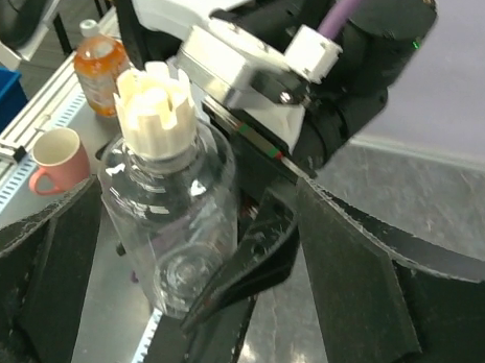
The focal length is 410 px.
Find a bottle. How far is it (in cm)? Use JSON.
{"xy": [167, 173], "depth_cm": 16.9}
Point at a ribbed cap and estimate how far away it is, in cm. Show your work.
Location: (156, 106)
Edges: (119, 119), (193, 102)
Apparent span = √((193 - 119)² + (119 - 102)²) = 76 px
Physical span ≈ 3.0 cm
Depth = focal length × physical span / apparent span = 410 × 3.0 / 76 = 16.2 cm
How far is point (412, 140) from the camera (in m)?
0.804
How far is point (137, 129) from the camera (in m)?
0.156
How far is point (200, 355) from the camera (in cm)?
55.5
